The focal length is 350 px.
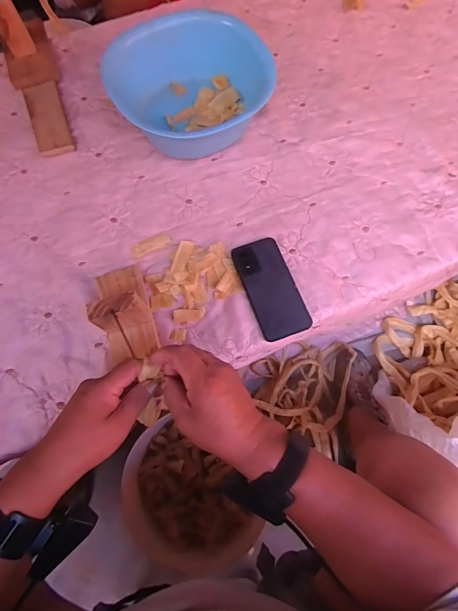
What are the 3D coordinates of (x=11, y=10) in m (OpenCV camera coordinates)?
(-0.378, -0.513, 0.618)

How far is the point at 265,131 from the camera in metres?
0.671

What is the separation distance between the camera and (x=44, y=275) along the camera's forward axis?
0.590 metres

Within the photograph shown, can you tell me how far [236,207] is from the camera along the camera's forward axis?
62.1cm

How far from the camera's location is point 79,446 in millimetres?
336

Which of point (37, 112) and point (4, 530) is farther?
point (37, 112)

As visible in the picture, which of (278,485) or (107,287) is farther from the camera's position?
(107,287)

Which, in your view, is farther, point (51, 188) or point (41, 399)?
point (51, 188)

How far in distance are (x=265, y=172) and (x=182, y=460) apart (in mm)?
560

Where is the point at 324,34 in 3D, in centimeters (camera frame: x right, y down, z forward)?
(20.4, -57.9, 75.9)

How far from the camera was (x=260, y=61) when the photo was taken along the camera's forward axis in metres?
0.592

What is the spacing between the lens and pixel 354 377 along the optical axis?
0.842 meters

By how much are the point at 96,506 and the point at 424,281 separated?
0.838 meters

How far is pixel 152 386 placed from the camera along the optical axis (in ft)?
1.303

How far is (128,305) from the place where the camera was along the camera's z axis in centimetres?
46.3

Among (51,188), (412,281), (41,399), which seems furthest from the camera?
(51,188)

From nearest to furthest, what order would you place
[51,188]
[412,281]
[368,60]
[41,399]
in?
[41,399], [412,281], [51,188], [368,60]

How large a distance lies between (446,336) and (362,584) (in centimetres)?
77.0

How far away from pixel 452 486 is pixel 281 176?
1.709 feet

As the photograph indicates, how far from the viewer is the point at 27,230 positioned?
622 millimetres

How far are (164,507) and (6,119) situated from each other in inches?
31.86

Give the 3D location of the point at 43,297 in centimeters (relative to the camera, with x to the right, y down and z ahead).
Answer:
(-30.3, -1.3, 57.9)

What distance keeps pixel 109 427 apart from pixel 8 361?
297 millimetres
